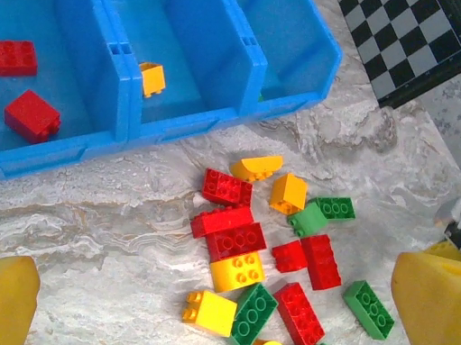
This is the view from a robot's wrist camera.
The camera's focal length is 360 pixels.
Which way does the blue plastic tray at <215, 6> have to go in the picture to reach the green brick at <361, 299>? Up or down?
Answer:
down
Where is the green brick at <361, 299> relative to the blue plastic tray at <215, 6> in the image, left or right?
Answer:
right
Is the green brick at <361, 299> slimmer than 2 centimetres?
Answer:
no
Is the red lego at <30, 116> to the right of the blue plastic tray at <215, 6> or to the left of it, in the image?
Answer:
left
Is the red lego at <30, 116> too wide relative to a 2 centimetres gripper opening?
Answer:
yes
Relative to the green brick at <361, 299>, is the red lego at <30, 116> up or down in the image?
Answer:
up
